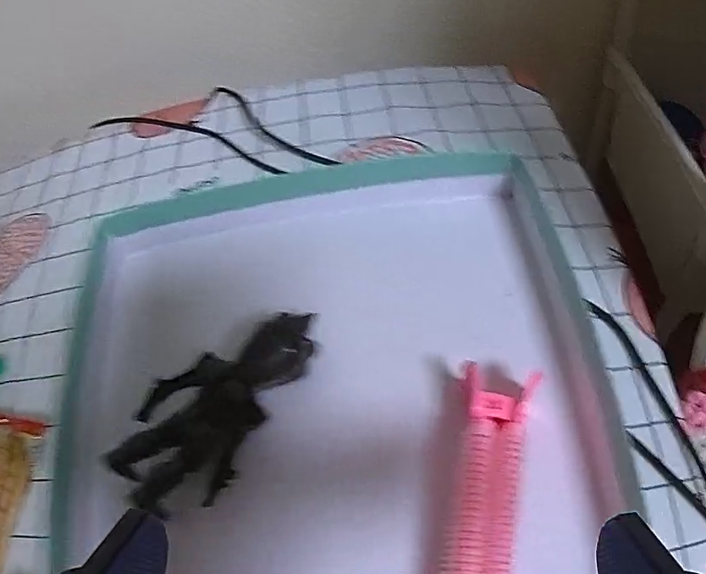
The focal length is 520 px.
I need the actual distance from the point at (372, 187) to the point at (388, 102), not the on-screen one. They're about 11.0 centimeters apart.
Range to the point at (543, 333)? Somewhere near 24.1 centimeters.
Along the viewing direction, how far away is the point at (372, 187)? Depth: 28.7 centimeters.
